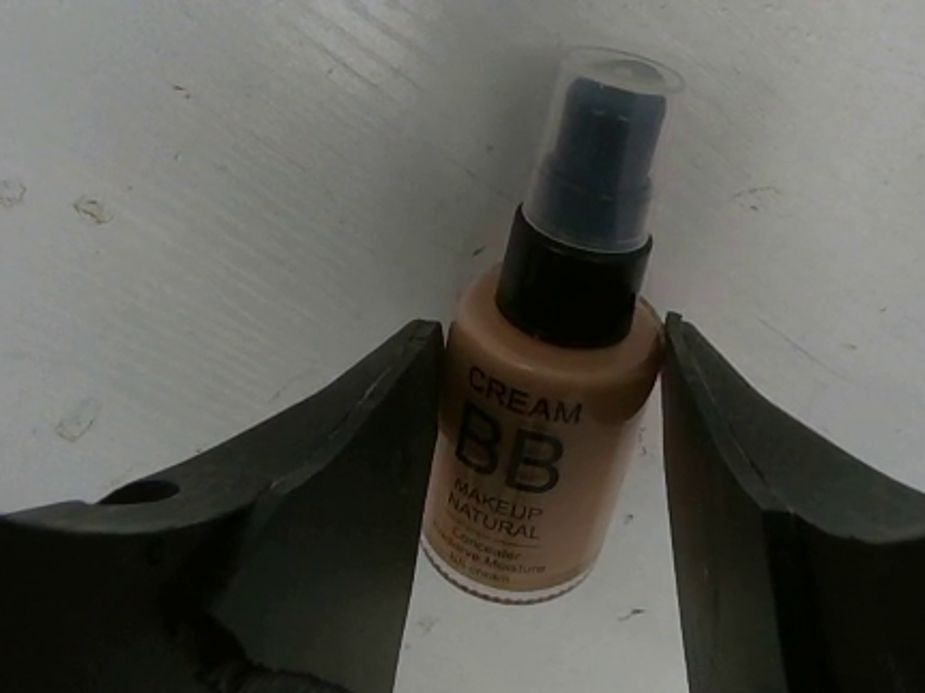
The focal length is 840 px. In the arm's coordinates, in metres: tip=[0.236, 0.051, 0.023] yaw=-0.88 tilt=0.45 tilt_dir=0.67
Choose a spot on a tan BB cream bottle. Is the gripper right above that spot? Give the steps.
Tan BB cream bottle: pixel (541, 449)
Where the gripper would land: (551, 337)
Error right in the image ≈ -0.001 m
Error up in the image ≈ -0.007 m
Image right, in the arm's axes = (cos(yaw), sin(yaw)) = (cos(-0.88), sin(-0.88)) = (0.637, -0.771)
Image up, in the arm's axes = (-sin(yaw), cos(yaw)) = (0.771, 0.637)
Move = error right · image right + error up · image up = -0.001 · (0.637, -0.771) + (-0.007) · (0.771, 0.637) = (-0.006, -0.004) m
Target = tip + move = (0.236, 0.051) + (-0.006, -0.004) = (0.230, 0.047) m
Distance to move = √((-0.006)² + (-0.004)²) = 0.007 m
Lined up (within 0.02 m)? 0.007 < 0.02, so yes
